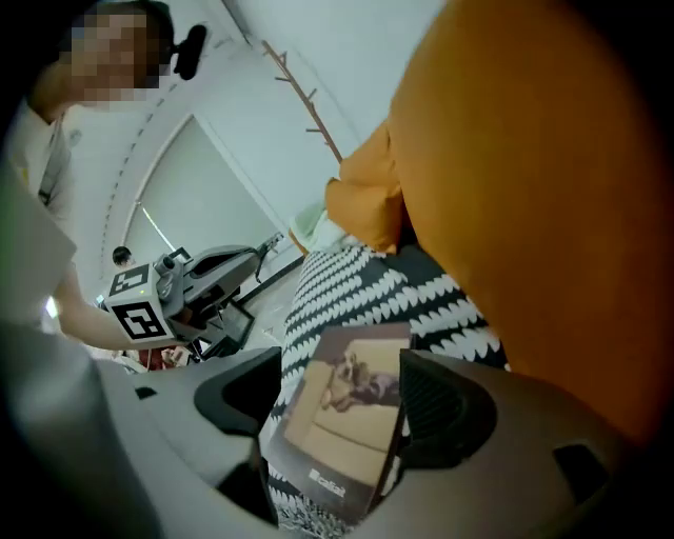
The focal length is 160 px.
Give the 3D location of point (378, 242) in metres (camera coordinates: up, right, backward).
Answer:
(0.067, 0.102, -0.393)

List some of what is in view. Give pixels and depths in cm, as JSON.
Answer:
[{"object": "book", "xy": [354, 415], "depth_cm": 14.1}]

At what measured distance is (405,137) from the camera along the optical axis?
194mm

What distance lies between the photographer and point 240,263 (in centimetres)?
17.1

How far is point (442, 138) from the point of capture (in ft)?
0.387

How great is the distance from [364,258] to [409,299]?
197 mm

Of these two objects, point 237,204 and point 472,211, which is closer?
point 472,211

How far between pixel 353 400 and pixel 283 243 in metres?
2.133

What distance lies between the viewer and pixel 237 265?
168mm

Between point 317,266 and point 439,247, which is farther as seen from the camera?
point 317,266

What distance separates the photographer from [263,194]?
1.728 metres

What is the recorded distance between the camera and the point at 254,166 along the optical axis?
1549mm

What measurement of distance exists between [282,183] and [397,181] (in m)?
1.765

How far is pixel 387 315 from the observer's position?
26.6 cm

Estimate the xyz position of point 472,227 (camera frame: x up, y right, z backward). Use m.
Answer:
(0.043, 0.140, -0.135)

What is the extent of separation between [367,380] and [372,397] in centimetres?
2.2

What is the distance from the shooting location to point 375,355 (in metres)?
0.190

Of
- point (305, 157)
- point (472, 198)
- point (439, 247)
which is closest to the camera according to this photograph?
point (472, 198)
